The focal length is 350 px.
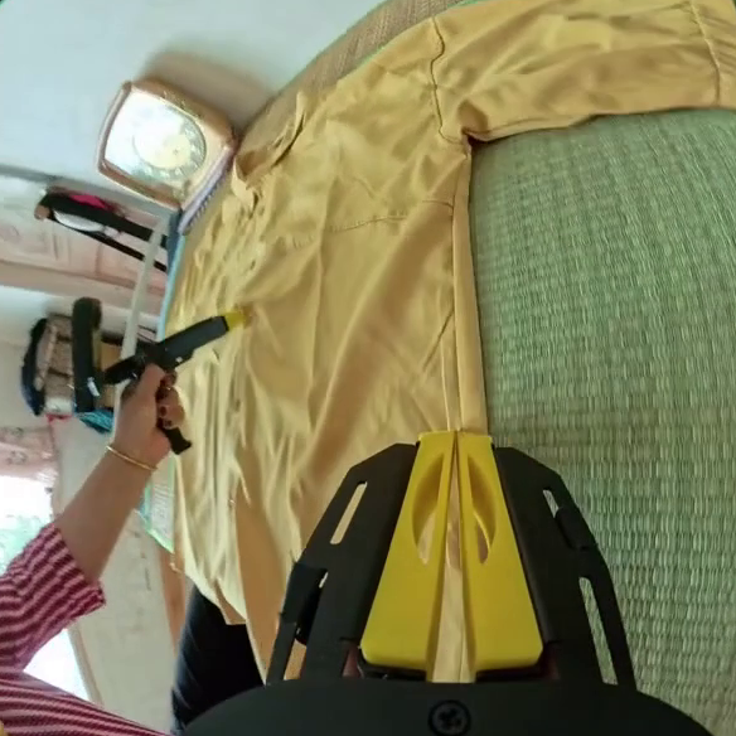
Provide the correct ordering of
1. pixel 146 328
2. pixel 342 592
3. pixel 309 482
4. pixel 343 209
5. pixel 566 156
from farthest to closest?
pixel 146 328, pixel 343 209, pixel 309 482, pixel 566 156, pixel 342 592

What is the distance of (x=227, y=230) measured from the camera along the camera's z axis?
634 millimetres

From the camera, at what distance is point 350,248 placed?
1.041 ft

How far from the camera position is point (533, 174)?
0.20 m

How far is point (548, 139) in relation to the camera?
198 mm

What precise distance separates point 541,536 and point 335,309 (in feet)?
0.88

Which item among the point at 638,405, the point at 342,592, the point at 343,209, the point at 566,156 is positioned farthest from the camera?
the point at 343,209

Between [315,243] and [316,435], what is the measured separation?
0.665ft

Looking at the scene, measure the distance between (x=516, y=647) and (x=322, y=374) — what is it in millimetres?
266

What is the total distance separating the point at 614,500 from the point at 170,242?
50.01 inches

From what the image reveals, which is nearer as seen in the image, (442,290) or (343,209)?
(442,290)

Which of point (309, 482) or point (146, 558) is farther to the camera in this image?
point (146, 558)

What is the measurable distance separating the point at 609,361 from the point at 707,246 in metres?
0.08

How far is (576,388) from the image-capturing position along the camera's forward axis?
0.484 ft

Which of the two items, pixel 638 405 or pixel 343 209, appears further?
pixel 343 209

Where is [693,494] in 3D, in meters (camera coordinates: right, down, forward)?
(0.131, 0.046, 0.095)

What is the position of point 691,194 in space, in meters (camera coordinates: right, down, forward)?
(0.157, -0.104, 0.125)

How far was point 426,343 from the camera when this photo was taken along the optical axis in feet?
0.72

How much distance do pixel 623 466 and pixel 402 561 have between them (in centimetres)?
11.6

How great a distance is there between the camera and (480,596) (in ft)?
0.19

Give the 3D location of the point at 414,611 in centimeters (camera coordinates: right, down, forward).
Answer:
(0.7, 4.7, 5.7)

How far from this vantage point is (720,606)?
2.72 inches

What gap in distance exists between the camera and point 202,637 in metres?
0.41
